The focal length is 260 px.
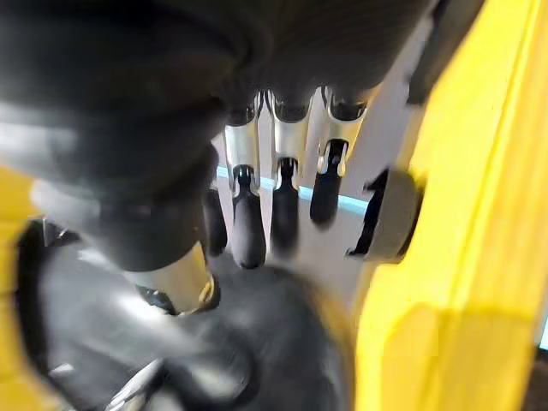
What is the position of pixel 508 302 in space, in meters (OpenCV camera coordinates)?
(0.087, 0.031, 0.093)

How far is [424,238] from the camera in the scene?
0.500 ft

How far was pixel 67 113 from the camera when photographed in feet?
0.224

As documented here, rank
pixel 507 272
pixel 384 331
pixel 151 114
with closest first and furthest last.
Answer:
pixel 151 114
pixel 507 272
pixel 384 331

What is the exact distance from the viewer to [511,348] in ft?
0.285

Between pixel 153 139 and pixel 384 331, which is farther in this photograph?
pixel 384 331

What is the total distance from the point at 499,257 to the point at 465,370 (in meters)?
0.049

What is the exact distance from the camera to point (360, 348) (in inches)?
6.46

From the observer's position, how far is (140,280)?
0.230 feet

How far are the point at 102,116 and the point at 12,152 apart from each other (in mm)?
22

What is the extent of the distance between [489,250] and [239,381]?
0.166 meters

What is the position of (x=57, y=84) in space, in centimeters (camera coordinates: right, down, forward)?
(-5.2, -3.3, 6.4)

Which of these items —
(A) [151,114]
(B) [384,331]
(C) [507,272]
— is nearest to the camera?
(A) [151,114]

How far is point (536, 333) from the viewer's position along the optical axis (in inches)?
3.41

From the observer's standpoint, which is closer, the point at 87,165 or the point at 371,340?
the point at 87,165

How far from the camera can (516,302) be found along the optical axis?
0.091m

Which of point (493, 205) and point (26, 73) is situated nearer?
point (26, 73)

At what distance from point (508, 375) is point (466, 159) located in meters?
0.107

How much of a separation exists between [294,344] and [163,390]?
0.312 ft

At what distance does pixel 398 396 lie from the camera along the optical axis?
11.6cm

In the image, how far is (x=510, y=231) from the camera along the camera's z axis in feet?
0.379

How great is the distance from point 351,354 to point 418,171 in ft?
0.439

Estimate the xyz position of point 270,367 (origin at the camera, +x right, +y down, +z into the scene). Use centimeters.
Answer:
(0.2, 11.6, 20.0)
